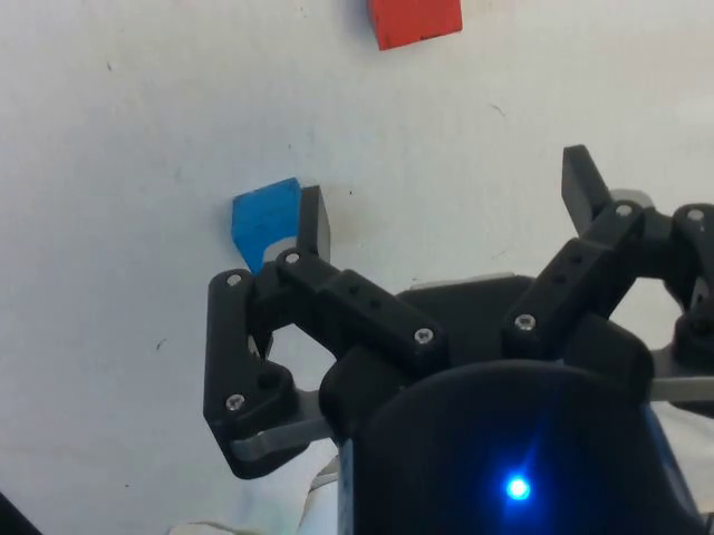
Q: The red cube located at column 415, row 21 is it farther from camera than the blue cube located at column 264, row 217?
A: no
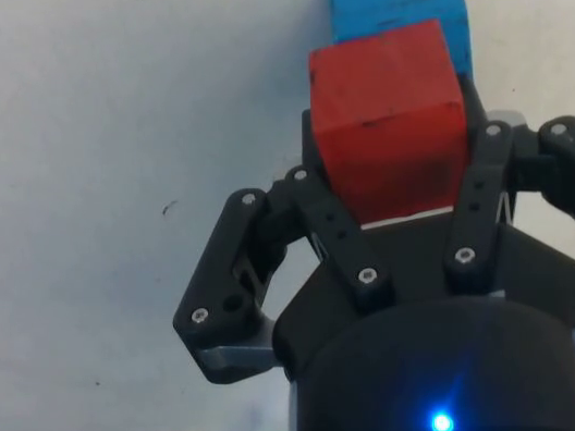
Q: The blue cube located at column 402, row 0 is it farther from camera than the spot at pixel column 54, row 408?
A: no
